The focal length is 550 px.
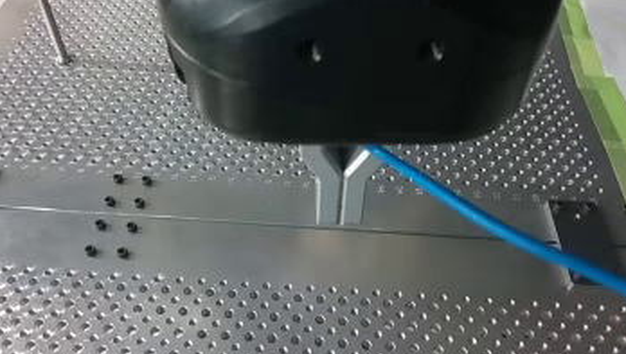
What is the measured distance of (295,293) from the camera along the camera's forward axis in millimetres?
492

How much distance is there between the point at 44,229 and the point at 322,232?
0.889 feet

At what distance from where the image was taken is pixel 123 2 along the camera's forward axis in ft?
2.596

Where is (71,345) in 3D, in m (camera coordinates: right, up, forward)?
(-0.201, -0.141, 0.450)

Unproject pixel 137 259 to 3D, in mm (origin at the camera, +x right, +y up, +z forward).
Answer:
(-164, -78, 508)

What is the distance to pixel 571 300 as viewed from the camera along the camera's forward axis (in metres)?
0.499

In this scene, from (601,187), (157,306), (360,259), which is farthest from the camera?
(601,187)

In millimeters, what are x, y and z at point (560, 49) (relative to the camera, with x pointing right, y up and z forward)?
(333, 172, 751)

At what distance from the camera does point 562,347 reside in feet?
1.538

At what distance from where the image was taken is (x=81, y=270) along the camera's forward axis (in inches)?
19.59

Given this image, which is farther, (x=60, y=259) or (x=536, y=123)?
(x=536, y=123)

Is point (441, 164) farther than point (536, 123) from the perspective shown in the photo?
No

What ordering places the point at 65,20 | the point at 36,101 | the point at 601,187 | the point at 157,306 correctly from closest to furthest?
the point at 157,306 → the point at 601,187 → the point at 36,101 → the point at 65,20

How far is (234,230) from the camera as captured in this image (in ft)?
1.754

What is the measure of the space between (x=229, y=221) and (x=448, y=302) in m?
0.221

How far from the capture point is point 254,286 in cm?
49.4

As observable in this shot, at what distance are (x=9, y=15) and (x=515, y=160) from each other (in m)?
0.697

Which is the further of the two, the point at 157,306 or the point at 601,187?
the point at 601,187

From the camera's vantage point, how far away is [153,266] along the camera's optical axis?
0.504m

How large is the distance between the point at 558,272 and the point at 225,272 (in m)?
0.311

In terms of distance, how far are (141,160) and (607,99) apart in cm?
56.2

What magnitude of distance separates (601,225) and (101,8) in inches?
27.36

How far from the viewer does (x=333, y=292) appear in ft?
1.633
